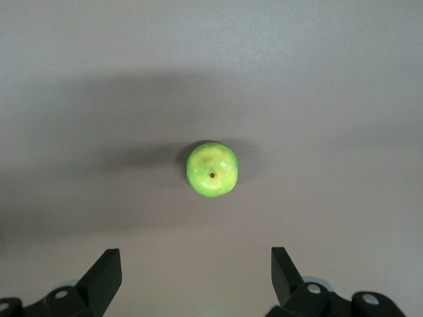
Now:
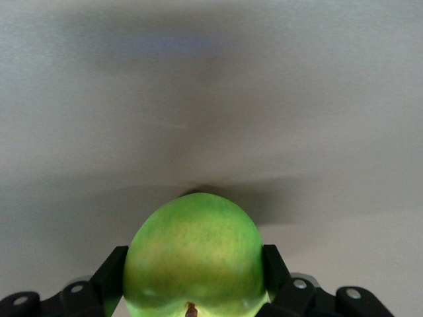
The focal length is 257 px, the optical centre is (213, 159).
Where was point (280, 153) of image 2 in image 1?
[256, 134]
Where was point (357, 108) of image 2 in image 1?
[282, 119]
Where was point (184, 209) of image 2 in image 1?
[224, 146]
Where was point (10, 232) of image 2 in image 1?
[135, 163]
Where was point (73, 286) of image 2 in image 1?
on the gripper
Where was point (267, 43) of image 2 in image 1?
[254, 96]
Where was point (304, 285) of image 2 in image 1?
on the gripper
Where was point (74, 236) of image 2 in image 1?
[165, 167]
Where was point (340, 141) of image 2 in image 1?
[277, 131]
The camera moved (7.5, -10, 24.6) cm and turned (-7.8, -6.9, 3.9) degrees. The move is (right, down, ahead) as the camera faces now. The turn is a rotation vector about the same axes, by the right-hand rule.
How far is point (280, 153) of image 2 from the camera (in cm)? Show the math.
Same point in image 1: (256, 134)
Lens distortion: small
With the camera's turn undone = (256, 134) rotated by (7.8, 6.9, -3.9) degrees = (287, 93)
Shift in y = 93 - 153 = -60 px
Pixels from centre = 93 - 159 = -66 px
Depth = (focal length * move down - pixels from centre * move ahead) / shift = (257 * (-10) - (-66) * 24.6) / (-60) = (-2570 - (-1623.6)) / (-60) = -946.4 / (-60) = 15.8 cm
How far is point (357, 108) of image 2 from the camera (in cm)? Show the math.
Same point in image 1: (282, 119)
Lens distortion: small
With the camera's turn undone = (282, 119) rotated by (7.8, 6.9, -3.9) degrees = (315, 74)
Shift in x = 315 - 357 = -42 px
Pixels from centre = 315 - 213 = 102 px
Depth = (focal length * move right - pixels from centre * move ahead) / shift = (257 * 7.5 - 102 * 24.6) / (-42) = (1927.5 - 2509.2) / (-42) = -581.7 / (-42) = 13.9 cm
